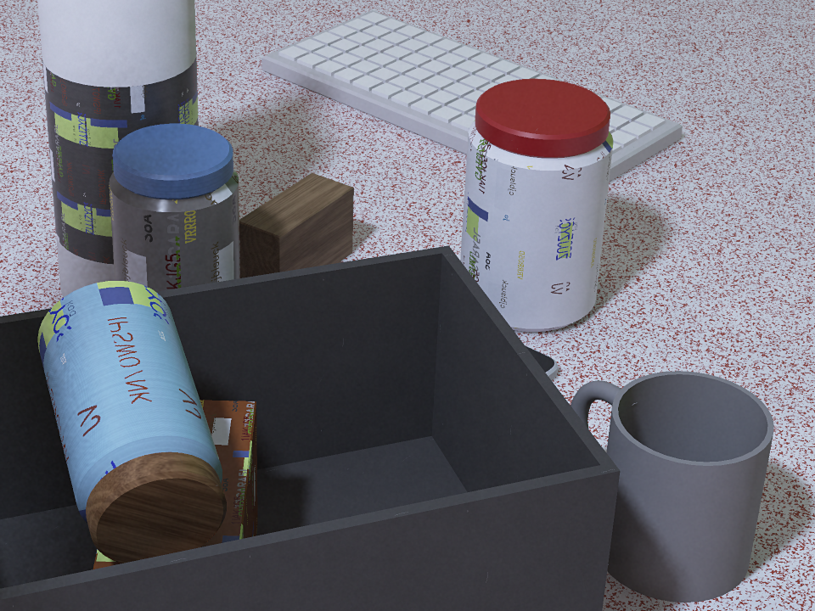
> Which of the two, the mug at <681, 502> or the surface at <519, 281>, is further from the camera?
the surface at <519, 281>
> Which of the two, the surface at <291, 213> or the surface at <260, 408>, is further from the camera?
the surface at <291, 213>
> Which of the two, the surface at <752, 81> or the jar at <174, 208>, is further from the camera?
the surface at <752, 81>
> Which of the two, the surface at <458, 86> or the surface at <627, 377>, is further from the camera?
the surface at <458, 86>
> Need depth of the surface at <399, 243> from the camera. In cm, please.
115cm
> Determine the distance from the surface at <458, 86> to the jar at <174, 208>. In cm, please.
42cm
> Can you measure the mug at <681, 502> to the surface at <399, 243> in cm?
37cm
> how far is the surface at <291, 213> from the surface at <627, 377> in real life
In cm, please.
23cm
